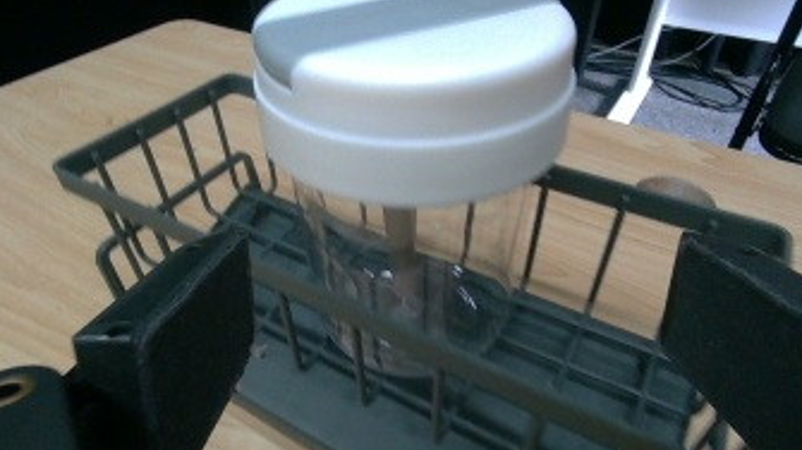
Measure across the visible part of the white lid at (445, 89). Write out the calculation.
Physical size: about 7.5 cm
Edges: (254, 89), (573, 89)
Apparent size = 573 - 254 = 319 px
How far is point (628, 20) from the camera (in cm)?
184.8
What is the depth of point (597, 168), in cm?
36.3
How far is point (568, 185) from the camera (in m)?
0.185
